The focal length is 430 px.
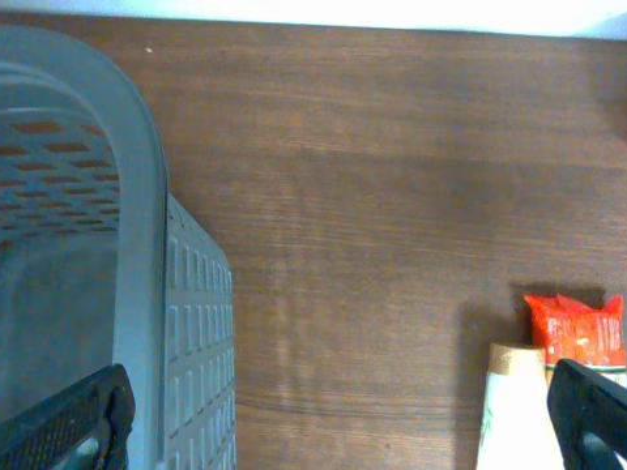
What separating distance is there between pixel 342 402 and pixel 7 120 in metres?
0.343

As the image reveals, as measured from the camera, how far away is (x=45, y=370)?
435 mm

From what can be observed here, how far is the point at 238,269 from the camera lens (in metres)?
0.442

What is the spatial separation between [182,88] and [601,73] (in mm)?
465

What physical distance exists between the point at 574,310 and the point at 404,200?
19.3 cm

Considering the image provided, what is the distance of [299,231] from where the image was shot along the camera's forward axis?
44.3 cm

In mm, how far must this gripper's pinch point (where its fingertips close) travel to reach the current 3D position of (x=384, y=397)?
343

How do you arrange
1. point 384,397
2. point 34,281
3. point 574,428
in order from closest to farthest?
point 574,428
point 384,397
point 34,281

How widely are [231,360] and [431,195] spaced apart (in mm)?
259

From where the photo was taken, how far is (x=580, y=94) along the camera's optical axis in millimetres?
441

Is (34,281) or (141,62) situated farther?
(141,62)

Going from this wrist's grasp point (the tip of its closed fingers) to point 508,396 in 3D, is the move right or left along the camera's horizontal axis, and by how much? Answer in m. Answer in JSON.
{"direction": "right", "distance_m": 0.170}

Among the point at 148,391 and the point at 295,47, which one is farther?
the point at 295,47

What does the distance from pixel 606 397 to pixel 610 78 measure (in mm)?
500

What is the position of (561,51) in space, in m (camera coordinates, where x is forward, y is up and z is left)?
(0.451, 0.205, -0.276)

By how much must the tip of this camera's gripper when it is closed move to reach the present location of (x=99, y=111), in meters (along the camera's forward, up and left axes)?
(0.082, 0.084, 0.092)

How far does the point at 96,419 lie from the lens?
85mm

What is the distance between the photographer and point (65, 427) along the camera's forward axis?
77mm

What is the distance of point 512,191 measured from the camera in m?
0.430

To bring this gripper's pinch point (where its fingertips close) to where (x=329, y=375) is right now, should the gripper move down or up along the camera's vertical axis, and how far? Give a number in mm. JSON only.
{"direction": "down", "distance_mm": 104}

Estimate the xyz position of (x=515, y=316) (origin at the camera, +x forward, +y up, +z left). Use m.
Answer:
(0.409, -0.082, -0.202)

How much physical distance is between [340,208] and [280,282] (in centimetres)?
9.9

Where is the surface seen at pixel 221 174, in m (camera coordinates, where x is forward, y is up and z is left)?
(0.462, 0.065, 0.097)

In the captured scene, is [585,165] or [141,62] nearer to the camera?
[585,165]

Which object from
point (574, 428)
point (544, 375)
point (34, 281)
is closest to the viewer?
point (574, 428)

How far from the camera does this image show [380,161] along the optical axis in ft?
1.473

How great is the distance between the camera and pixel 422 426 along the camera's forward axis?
1.312 ft
